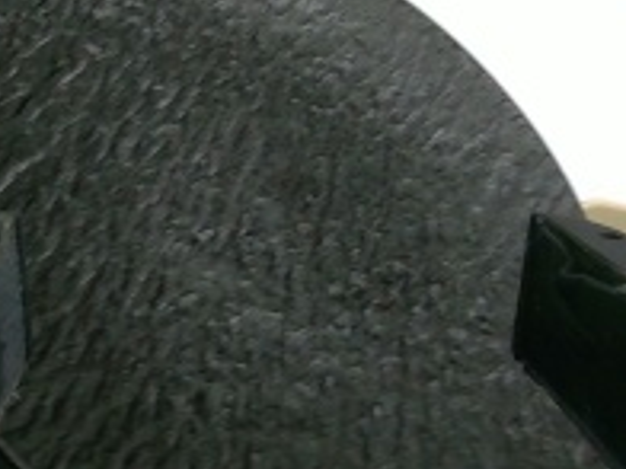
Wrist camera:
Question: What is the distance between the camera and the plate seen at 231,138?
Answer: 19.6 cm

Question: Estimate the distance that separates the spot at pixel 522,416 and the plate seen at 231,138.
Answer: 10.6 cm

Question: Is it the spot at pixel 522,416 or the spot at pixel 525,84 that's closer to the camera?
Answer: the spot at pixel 522,416

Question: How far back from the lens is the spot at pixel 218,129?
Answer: 19.6 cm

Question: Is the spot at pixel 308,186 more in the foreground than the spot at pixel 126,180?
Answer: no

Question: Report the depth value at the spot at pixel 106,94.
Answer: 17.8 cm

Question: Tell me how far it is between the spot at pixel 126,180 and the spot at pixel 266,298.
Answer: 4.6 cm

